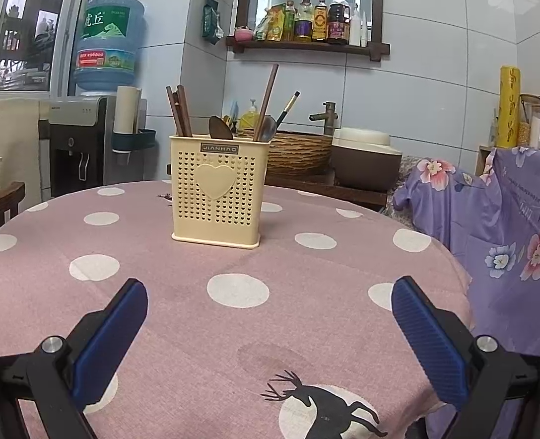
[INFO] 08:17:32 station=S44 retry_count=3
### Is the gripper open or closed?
The gripper is open, with its two fingers apart.

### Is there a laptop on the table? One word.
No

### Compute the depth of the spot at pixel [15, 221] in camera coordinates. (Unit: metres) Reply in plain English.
Estimated at 0.41 m.

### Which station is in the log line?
Station S44

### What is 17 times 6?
17 times 6 is 102.

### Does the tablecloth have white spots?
Yes, white spots on pink.

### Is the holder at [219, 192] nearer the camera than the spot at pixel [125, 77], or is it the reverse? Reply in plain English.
The holder at [219, 192], it seems.

